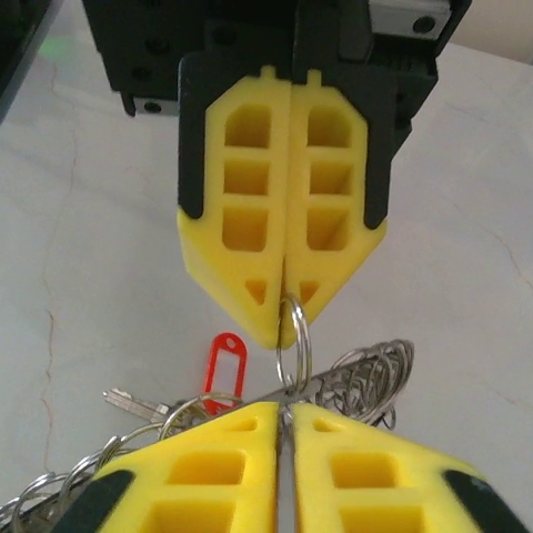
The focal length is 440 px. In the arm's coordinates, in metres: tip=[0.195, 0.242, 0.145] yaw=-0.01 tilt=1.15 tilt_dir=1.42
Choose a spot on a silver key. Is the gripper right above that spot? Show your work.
Silver key: pixel (136, 401)
Going straight down, the gripper lands at: (194, 517)
Gap right in the image ≈ -0.035 m
Gap up in the image ≈ 0.050 m
Image right, in the arm's axes = (cos(yaw), sin(yaw)) = (cos(-0.01), sin(-0.01)) = (1.000, -0.010)
Image up, in the arm's axes = (-sin(yaw), cos(yaw)) = (0.010, 1.000)
Move = gap right * image right + gap up * image up = -0.035 * (1.000, -0.010) + 0.050 * (0.010, 1.000) = (-0.035, 0.050) m
Goal = tip + move = (0.195, 0.242) + (-0.035, 0.050) = (0.160, 0.292) m
Length of the move = sqrt((-0.035)^2 + 0.050^2) = 0.061 m
Lined up (within 0.02 m)? 0.061 >= 0.02, so no
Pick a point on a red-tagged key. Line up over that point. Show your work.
Red-tagged key: pixel (224, 360)
Going straight down, the gripper lands at: (194, 517)
Gap right in the image ≈ 0.007 m
Gap up in the image ≈ 0.078 m
Image right, in the arm's axes = (cos(yaw), sin(yaw)) = (cos(-0.01), sin(-0.01)) = (1.000, -0.010)
Image up, in the arm's axes = (-sin(yaw), cos(yaw)) = (0.010, 1.000)
Move = gap right * image right + gap up * image up = 0.007 * (1.000, -0.010) + 0.078 * (0.010, 1.000) = (0.008, 0.078) m
Goal = tip + move = (0.195, 0.242) + (0.008, 0.078) = (0.203, 0.320) m
Length of the move = sqrt(0.008^2 + 0.078^2) = 0.078 m
Lined up to begin with (within 0.02 m)? 0.078 >= 0.02, so no
